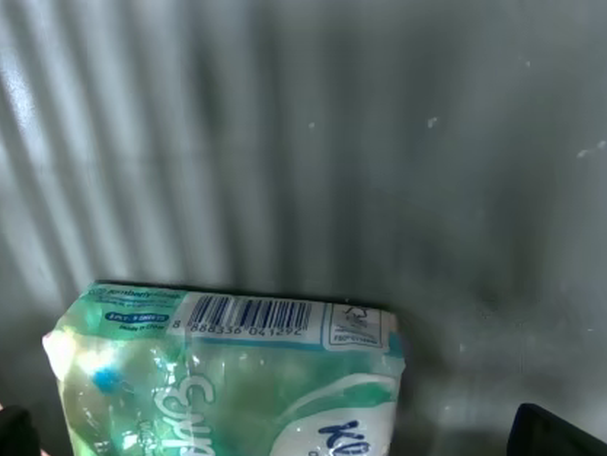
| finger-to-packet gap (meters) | 0.012 |
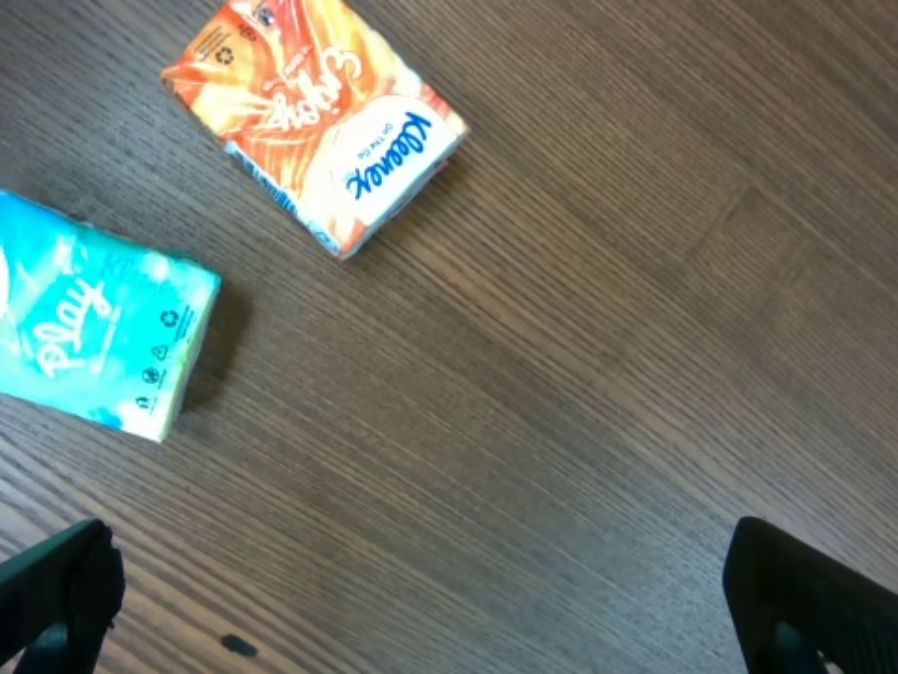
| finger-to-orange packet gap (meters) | 0.118 |
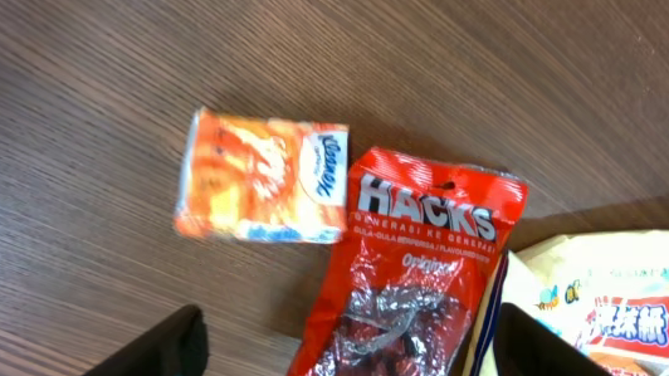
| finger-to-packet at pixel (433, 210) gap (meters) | 0.131 |
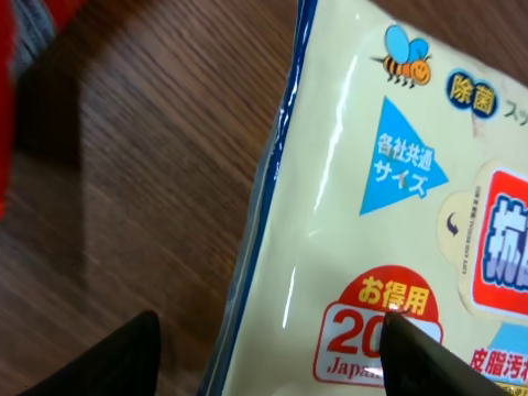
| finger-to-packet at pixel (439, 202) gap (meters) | 0.061 |
